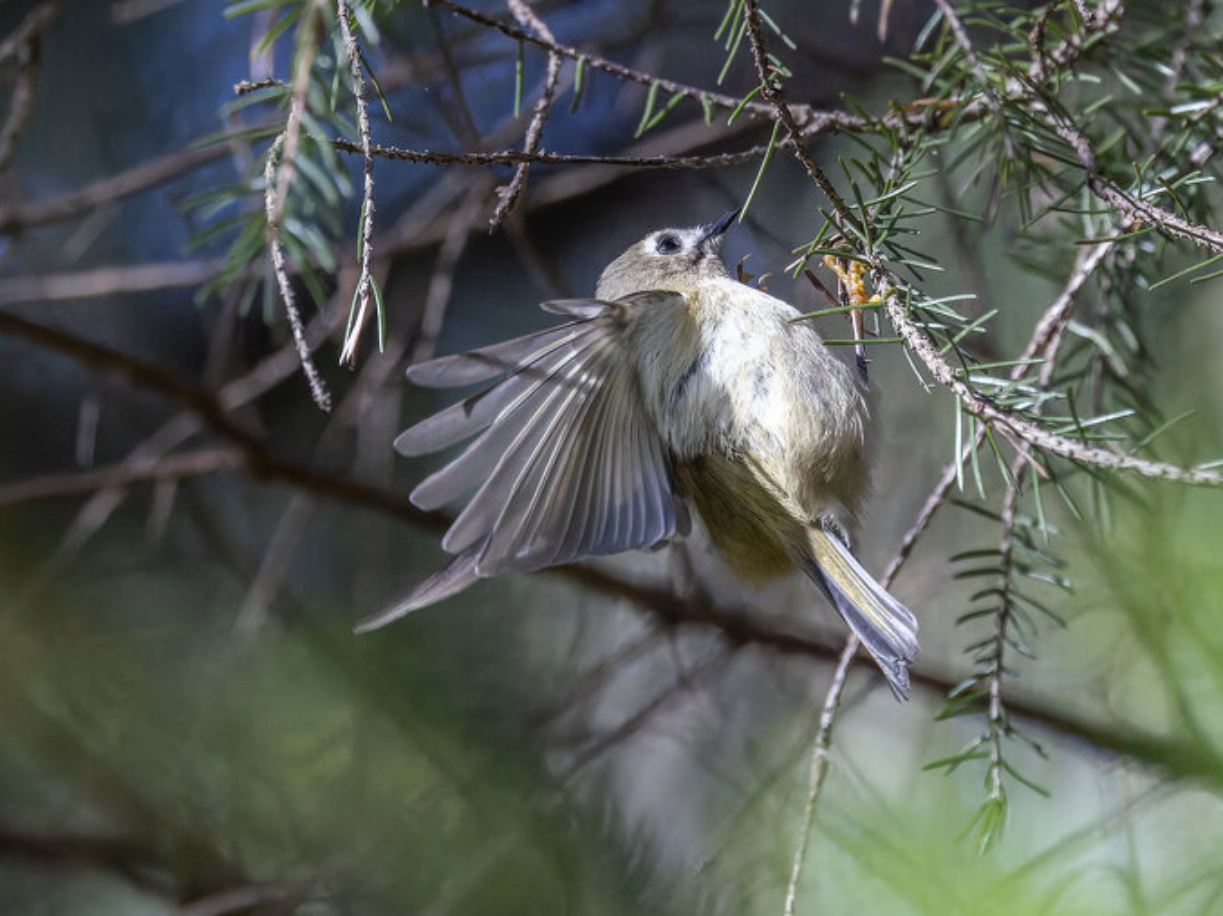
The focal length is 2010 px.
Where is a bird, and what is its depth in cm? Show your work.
Pixel: (660, 439)
Edges: (407, 374), (862, 470)
Apparent size = √((862 − 407)² + (470 − 374)²) = 465 px
Physical size ≈ 8.9 cm
Depth = focal length × physical size / apparent size = 2010 × 8.9 / 465 = 38.5 cm
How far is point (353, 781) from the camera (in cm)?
52.1
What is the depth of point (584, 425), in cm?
36.7
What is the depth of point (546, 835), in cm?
50.2
